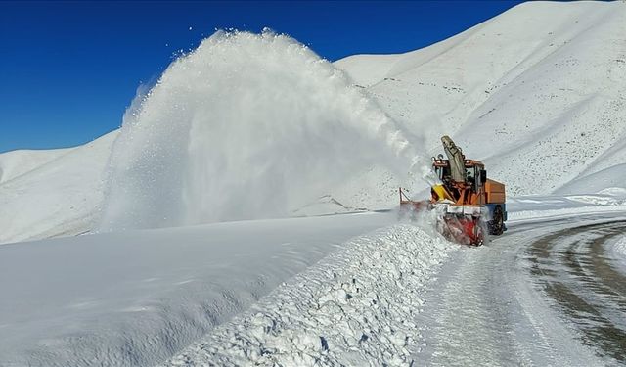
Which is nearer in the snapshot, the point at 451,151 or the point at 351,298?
the point at 351,298

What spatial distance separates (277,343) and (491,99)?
7694 cm

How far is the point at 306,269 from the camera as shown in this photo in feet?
25.0

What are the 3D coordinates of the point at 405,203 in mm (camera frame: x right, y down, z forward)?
(3246, 687, 16203)

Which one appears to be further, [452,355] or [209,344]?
[452,355]

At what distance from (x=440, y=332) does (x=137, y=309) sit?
3.63m

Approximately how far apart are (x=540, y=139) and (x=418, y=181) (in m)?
17.0

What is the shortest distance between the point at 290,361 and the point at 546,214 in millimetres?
24418

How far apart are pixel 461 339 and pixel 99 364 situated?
13.3 ft

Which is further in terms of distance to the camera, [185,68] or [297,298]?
[185,68]

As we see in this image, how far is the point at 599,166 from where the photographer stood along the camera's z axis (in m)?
44.4

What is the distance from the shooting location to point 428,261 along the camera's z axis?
10.5 meters

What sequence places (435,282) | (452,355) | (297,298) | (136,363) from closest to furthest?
(136,363)
(452,355)
(297,298)
(435,282)

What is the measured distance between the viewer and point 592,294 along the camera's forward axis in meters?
7.84

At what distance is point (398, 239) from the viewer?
1183 centimetres

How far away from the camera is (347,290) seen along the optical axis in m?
6.74

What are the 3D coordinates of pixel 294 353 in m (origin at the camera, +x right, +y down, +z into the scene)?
(-0.17, 1.64, 4.45)

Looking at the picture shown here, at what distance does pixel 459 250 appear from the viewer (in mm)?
12680

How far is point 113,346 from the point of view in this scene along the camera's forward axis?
3691 mm

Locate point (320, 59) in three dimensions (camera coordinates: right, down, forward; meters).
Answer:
(0.28, -4.82, 17.89)

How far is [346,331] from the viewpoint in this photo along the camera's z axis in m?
5.25

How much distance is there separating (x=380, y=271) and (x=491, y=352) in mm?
3286

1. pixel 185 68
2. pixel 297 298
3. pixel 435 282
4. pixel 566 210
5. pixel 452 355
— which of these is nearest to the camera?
pixel 452 355
